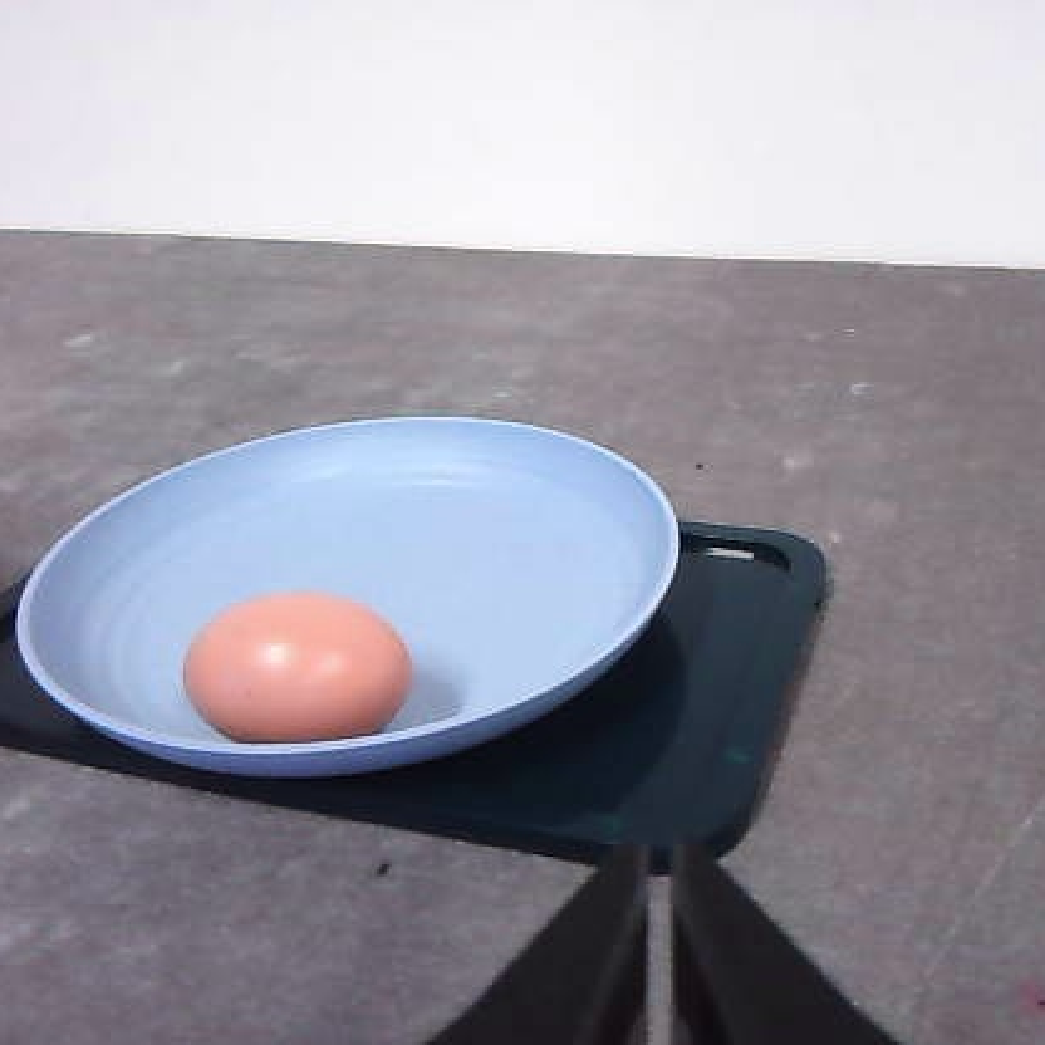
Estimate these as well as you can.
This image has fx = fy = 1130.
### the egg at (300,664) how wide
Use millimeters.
That'd be about 41mm.

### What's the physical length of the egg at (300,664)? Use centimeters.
I'd guess 5.9cm.

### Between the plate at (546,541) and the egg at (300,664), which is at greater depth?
The plate sits farther back.

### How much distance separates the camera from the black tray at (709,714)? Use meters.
Roughly 0.327m from the viewpoint.

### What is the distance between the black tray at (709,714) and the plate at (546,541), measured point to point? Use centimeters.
10.4cm or so.

